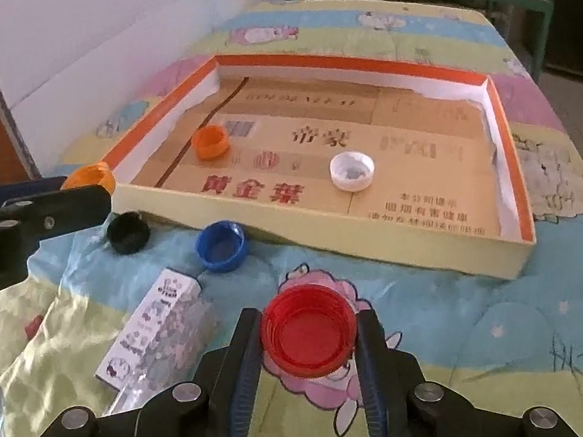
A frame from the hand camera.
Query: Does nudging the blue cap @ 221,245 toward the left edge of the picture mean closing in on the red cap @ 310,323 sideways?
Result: No.
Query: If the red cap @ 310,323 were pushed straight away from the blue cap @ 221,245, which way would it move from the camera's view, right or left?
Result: Right.
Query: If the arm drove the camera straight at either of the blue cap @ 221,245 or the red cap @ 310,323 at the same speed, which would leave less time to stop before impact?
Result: The red cap.
